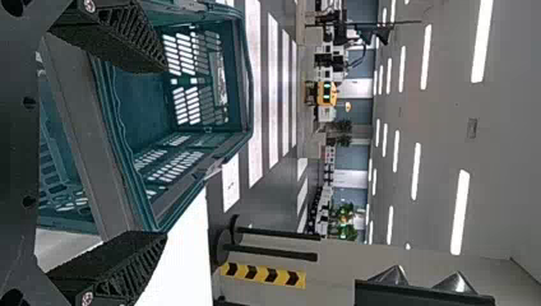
3D distance between the surface at x=351, y=172 and the surface at x=290, y=264 - 1069 cm
the surface at x=314, y=277 camera range - 241 cm
true distance the surface at x=263, y=88 to the surface at x=314, y=277 - 238 cm
the surface at x=351, y=172 depth (from camera) - 1268 cm
range the surface at x=301, y=212 to the surface at x=262, y=189 - 414 cm
